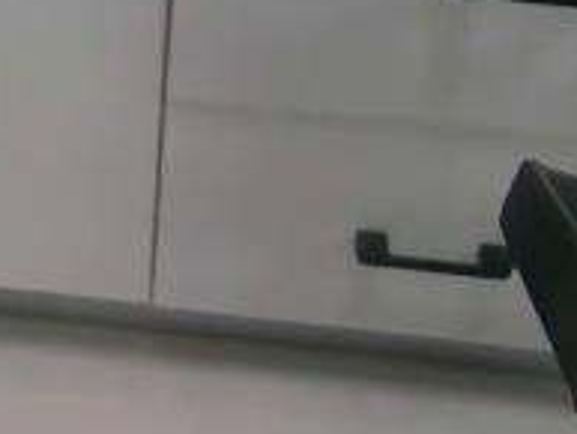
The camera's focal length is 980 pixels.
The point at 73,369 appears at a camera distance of 32 inches.
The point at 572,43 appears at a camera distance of 23 inches.
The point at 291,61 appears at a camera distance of 23 inches.
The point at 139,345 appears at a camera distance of 33 inches.
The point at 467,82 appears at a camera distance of 23 inches.
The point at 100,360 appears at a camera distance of 32 inches.
